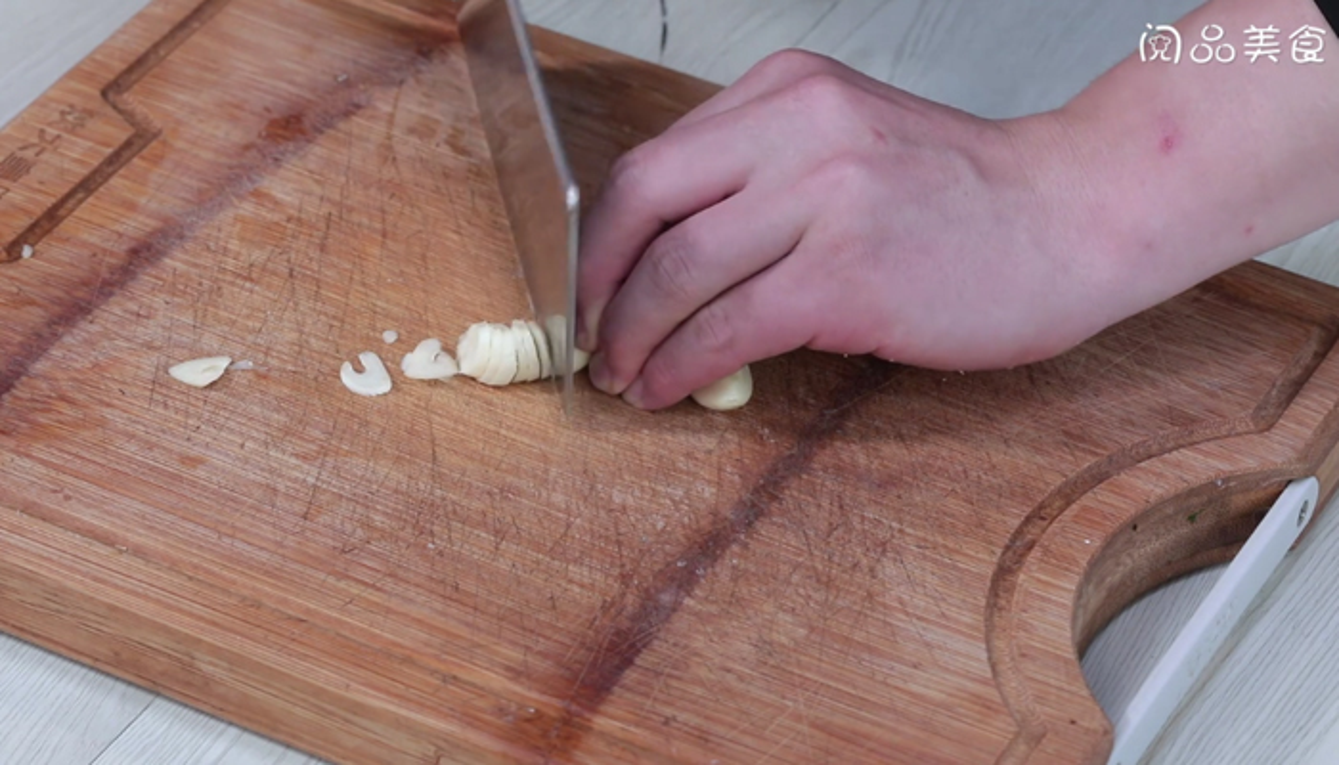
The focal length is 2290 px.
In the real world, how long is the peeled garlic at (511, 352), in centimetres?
3.0 cm

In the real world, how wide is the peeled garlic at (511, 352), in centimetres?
1.4 cm

